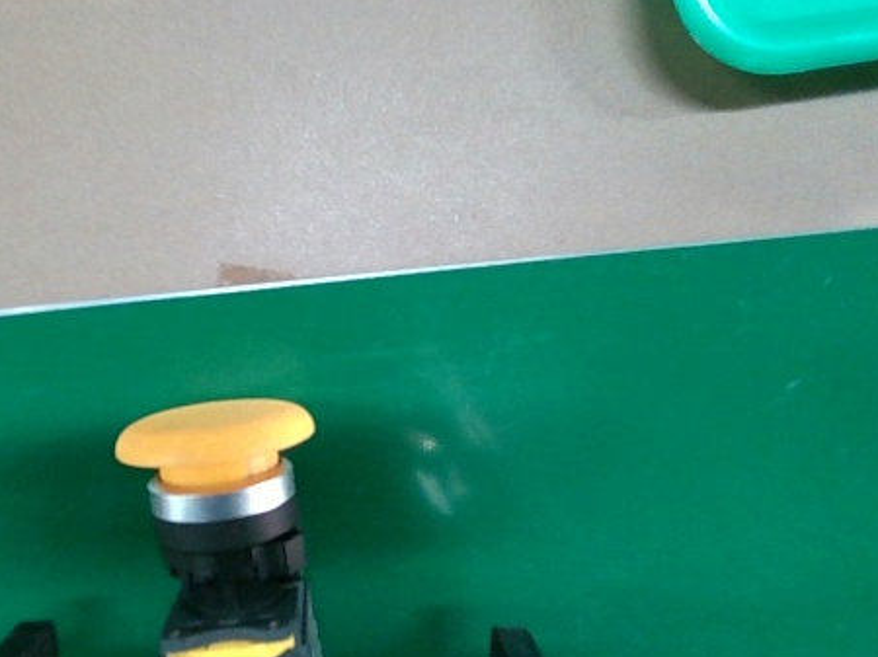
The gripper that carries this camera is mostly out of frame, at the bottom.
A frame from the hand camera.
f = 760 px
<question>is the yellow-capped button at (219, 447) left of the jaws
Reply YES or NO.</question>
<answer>YES.</answer>
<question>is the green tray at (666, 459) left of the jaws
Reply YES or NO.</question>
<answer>NO.</answer>
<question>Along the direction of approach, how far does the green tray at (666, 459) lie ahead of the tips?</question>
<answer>In the gripper's forward direction, the gap from the tips to the green tray at (666, 459) measures 10 millimeters.</answer>
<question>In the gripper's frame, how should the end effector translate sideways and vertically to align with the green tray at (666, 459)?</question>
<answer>Aligning the claw with the green tray at (666, 459) in gripper coordinates takes 87 millimeters right and 39 millimeters up.</answer>
